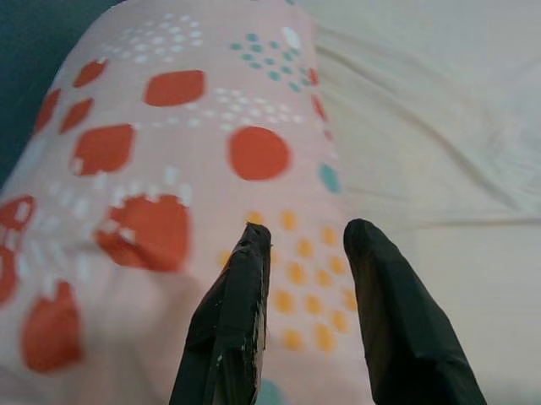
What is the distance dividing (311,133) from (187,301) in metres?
0.140

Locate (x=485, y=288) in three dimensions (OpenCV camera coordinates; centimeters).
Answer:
(15.6, 6.3, 26.1)

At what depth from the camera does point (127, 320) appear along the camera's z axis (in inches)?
5.65

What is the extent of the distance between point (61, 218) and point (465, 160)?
331 millimetres

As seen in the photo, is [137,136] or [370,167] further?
[370,167]

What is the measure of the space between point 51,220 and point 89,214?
0.063 ft

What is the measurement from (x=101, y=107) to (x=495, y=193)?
1.064 feet

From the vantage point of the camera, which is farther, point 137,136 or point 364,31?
point 364,31

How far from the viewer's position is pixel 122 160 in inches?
7.36

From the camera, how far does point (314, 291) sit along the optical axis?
0.584ft

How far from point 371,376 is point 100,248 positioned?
129 millimetres

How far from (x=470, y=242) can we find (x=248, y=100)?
0.689ft

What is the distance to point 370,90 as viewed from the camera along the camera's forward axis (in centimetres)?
38.0

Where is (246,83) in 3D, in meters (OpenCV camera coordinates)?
(-0.022, -0.082, 0.233)

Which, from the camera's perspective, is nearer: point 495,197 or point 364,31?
point 495,197

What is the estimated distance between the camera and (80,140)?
19.8 cm

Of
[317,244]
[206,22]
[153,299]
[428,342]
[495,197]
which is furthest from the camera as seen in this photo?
[495,197]

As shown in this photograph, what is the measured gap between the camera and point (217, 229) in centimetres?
17.4

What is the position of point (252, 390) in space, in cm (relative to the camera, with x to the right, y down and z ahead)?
(-0.6, 3.9, 7.2)

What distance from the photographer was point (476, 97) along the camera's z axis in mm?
382

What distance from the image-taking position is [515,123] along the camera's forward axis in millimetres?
361

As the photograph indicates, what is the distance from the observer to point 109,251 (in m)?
0.155

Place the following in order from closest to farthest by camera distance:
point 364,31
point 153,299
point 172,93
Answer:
point 153,299, point 172,93, point 364,31
